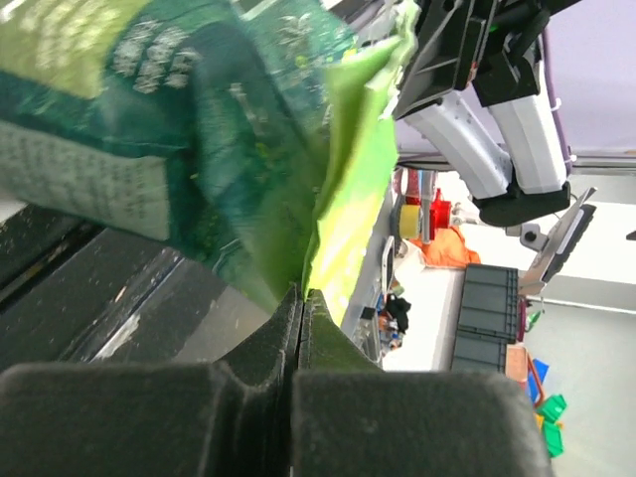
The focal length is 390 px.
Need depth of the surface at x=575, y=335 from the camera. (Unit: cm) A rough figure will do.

230 cm

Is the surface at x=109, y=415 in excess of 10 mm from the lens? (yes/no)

yes

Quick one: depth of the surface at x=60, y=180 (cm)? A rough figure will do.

15 cm

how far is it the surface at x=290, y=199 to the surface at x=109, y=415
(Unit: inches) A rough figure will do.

5 in

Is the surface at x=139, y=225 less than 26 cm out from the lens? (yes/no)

yes

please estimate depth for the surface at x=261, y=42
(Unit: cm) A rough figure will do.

14 cm

